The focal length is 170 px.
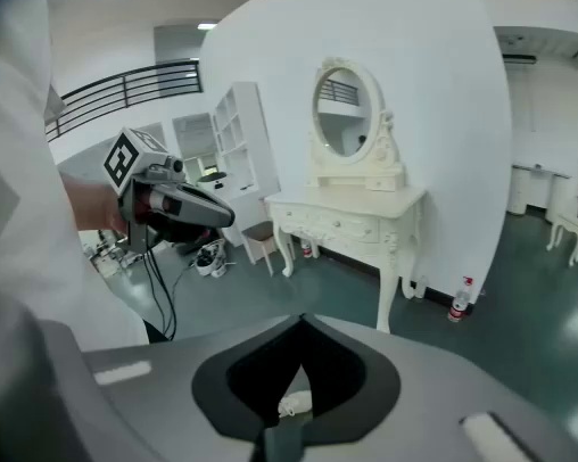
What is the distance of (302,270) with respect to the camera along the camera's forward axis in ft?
5.428

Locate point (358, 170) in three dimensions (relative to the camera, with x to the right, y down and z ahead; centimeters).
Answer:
(45.8, -40.8, 105.0)

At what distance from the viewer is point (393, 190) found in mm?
807

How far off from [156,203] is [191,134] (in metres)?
4.697

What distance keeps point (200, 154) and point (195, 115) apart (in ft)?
3.068

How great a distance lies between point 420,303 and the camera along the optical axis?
934 millimetres

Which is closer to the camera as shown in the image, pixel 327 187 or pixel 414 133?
pixel 414 133

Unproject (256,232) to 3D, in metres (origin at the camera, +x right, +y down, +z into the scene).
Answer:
(-0.328, 0.016, 1.725)

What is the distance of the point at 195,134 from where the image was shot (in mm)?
3669

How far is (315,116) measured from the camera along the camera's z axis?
1132 mm

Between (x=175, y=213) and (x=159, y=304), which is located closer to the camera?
(x=175, y=213)

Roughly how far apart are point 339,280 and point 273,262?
80.7 cm

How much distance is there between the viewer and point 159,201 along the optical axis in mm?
183

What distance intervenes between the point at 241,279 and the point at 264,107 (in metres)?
1.862

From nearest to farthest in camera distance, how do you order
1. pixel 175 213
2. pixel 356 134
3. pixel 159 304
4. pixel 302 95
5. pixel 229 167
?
1. pixel 175 213
2. pixel 356 134
3. pixel 302 95
4. pixel 159 304
5. pixel 229 167

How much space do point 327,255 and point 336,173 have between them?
87.8 centimetres

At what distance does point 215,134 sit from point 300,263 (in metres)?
2.413

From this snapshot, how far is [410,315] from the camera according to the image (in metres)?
0.895

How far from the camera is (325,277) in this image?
147.3 centimetres

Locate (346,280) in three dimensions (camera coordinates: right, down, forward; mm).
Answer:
(483, 420, 1368)

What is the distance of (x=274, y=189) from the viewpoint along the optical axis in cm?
199.1

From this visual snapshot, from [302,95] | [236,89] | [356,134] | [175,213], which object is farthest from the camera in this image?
[236,89]

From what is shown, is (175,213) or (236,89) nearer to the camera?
(175,213)
